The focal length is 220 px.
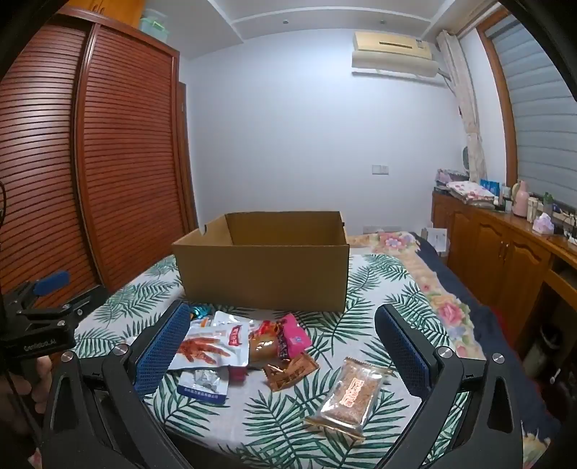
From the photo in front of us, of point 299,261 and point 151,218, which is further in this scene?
point 151,218

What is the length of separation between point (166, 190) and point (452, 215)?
7.119 feet

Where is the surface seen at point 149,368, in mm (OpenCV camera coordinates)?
(-48, 47, 60)

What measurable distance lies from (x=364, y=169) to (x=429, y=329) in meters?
1.948

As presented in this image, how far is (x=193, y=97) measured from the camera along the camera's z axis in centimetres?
196.6

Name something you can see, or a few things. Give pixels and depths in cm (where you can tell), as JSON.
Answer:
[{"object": "brown packet", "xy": [289, 373], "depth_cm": 22.5}, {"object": "clear brown-cake packet", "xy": [352, 397]}, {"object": "wooden sideboard", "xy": [505, 253]}, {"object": "pink packet", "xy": [296, 337], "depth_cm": 26.4}]

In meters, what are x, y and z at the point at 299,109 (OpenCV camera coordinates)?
(0.165, -1.251, 1.865)

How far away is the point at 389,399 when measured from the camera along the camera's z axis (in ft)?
0.594

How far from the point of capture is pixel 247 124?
6.554 feet

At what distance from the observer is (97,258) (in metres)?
0.671

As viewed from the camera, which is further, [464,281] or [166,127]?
[464,281]

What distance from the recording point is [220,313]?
34.2cm

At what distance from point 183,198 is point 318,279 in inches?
47.93

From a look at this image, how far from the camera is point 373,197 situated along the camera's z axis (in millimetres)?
2028

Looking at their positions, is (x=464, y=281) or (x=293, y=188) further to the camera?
(x=293, y=188)

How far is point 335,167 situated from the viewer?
6.572ft

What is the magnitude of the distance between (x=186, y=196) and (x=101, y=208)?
65.9cm

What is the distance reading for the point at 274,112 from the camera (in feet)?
6.284
